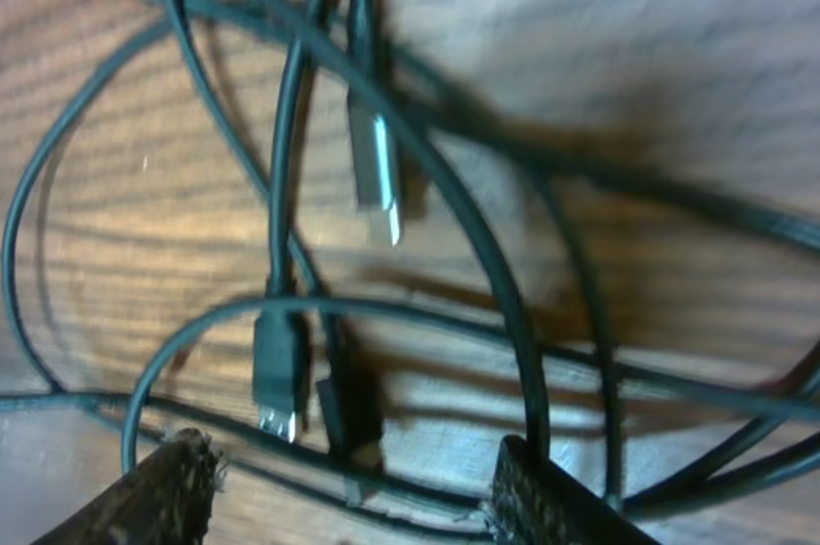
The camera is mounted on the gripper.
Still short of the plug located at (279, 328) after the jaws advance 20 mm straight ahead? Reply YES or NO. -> YES
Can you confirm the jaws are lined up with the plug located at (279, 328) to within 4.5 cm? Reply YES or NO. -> YES
